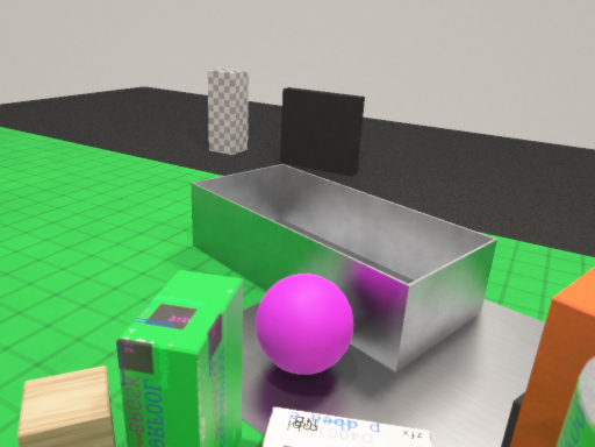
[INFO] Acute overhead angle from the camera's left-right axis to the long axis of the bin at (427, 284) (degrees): 47
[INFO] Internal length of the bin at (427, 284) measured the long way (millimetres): 219
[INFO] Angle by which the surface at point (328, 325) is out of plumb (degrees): 29
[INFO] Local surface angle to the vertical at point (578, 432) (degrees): 0
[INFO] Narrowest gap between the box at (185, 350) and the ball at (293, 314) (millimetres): 38
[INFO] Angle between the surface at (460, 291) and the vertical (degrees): 0
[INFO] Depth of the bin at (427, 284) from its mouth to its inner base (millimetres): 57
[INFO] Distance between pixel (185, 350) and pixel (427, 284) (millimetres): 168
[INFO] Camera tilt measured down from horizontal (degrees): 22
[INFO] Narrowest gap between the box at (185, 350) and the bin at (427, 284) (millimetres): 100
